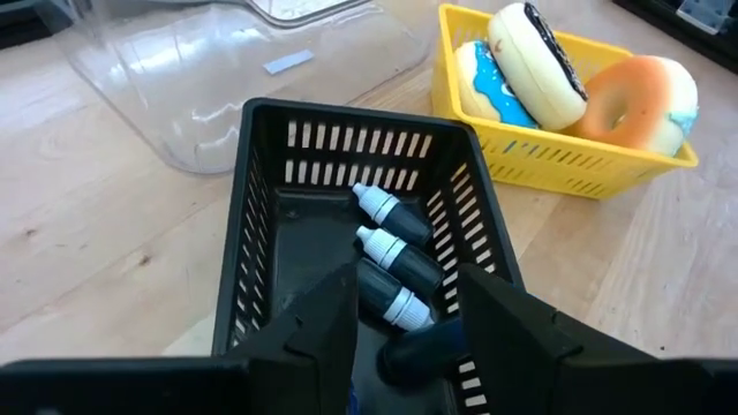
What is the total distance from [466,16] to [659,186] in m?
0.198

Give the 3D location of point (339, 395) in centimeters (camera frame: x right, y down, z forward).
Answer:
(-0.7, 3.9, 7.8)

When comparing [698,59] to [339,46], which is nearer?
[339,46]

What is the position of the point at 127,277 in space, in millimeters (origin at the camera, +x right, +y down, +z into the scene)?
(-109, 29, 165)

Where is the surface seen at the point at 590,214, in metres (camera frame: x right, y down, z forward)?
(0.149, 0.002, 0.252)

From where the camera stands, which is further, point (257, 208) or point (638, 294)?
point (638, 294)

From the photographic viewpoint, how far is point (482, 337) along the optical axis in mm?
88

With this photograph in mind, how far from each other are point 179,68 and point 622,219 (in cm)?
31.3

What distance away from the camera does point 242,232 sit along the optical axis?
0.449 feet

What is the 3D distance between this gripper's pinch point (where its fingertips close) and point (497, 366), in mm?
37

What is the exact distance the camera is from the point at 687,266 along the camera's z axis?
0.249 m

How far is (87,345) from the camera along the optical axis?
0.148m

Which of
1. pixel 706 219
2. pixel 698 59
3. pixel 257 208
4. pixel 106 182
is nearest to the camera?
pixel 257 208

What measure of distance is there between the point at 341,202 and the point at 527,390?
153 millimetres

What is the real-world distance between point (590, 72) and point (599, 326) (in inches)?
7.22

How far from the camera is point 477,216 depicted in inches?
6.97

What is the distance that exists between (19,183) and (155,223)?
0.214ft

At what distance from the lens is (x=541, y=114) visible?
0.214 metres

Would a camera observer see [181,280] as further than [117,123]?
No

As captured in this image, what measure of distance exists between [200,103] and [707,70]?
0.526m

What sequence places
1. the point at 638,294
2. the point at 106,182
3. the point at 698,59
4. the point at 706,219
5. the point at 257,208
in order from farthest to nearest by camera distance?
the point at 698,59 > the point at 706,219 > the point at 638,294 > the point at 106,182 > the point at 257,208

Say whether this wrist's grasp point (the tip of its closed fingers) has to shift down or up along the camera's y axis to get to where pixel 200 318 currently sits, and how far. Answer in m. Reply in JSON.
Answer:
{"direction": "down", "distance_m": 0.028}

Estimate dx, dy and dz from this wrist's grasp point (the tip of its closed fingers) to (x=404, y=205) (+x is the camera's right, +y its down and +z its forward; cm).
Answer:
(0.7, -2.2, 8.9)

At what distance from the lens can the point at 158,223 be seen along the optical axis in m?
0.181

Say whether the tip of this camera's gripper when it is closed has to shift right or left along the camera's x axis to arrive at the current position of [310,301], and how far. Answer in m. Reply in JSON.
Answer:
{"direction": "left", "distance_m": 0.023}

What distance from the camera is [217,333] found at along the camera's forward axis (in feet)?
0.374

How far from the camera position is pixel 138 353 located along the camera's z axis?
15.1cm
